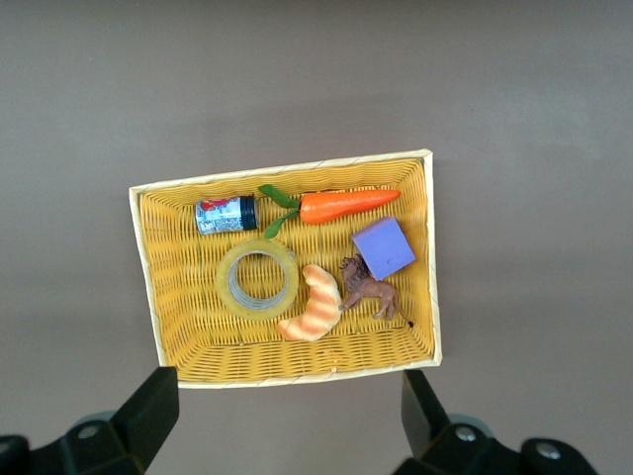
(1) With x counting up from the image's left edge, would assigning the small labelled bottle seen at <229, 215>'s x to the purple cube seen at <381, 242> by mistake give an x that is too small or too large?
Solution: too small
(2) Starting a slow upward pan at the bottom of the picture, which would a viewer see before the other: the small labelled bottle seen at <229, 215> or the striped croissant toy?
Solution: the striped croissant toy
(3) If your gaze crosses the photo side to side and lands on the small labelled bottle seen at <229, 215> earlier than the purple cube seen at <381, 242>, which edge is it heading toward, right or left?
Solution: right
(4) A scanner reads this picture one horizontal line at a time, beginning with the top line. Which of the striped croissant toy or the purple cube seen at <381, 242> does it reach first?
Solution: the purple cube
